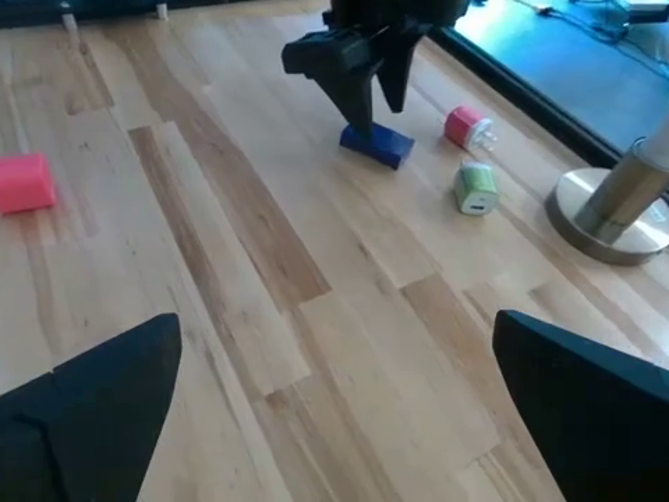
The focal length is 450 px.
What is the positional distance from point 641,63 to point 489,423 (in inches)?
123.98

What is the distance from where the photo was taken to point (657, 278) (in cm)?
38.6

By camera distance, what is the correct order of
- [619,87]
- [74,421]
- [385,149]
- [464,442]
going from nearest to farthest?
1. [74,421]
2. [464,442]
3. [385,149]
4. [619,87]

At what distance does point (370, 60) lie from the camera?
13.78 inches

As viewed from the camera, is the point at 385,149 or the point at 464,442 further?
the point at 385,149

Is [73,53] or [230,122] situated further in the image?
[73,53]

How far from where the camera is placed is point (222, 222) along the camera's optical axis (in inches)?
13.80

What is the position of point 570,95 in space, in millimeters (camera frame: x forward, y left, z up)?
(2320, -1176, 778)

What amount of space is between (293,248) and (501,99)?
1.110 feet

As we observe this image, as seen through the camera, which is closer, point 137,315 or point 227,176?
point 137,315

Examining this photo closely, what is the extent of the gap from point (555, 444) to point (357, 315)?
0.229 metres

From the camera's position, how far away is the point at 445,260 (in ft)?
1.191

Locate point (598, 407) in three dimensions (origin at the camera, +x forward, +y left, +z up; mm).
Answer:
(79, -44, -26)

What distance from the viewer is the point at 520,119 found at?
512mm

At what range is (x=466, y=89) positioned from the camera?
1.753ft

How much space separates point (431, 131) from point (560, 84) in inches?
90.65

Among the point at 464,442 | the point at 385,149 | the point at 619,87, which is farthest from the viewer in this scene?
the point at 619,87

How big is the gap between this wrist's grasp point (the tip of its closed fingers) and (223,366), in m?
0.192

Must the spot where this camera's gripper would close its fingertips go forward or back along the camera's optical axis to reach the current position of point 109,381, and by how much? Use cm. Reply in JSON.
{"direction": "back", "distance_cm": 3.9}

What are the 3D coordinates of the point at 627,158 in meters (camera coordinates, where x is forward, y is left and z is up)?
(0.363, -0.227, 0.072)

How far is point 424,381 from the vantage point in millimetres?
294

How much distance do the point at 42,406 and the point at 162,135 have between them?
384 millimetres

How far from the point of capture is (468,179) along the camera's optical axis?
390 millimetres

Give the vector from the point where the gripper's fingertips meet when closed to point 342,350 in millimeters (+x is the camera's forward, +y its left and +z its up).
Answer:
(189, -1, -47)

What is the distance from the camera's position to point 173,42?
1.657 feet

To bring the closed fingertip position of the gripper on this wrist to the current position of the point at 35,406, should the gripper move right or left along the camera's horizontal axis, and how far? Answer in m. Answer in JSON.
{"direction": "left", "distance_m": 0.045}

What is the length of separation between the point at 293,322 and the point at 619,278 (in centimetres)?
27.1
